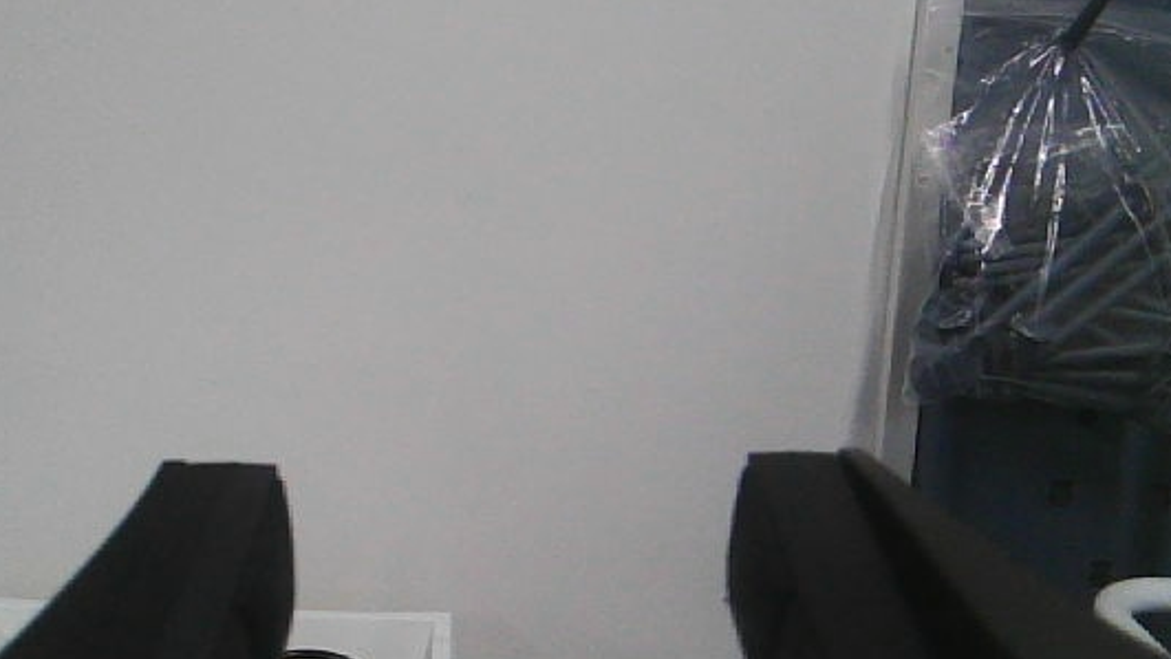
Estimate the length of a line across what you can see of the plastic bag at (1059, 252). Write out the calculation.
Actual span ≈ 22.6 cm
Edges: (1046, 402), (1078, 46)
Apparent span = √((1078 − 1046)² + (402 − 46)²) = 357 px
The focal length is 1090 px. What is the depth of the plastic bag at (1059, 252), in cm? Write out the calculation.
Depth = focal length × actual span ÷ apparent span = 1090 × 22.6 ÷ 357 = 69.0 cm
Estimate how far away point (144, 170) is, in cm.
73.9
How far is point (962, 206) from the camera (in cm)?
69.1
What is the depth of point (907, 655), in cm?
8.4
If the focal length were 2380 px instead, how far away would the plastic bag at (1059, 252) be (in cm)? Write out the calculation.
Depth = focal length × actual span ÷ apparent span = 2380 × 22.6 ÷ 357 = 150.7 cm
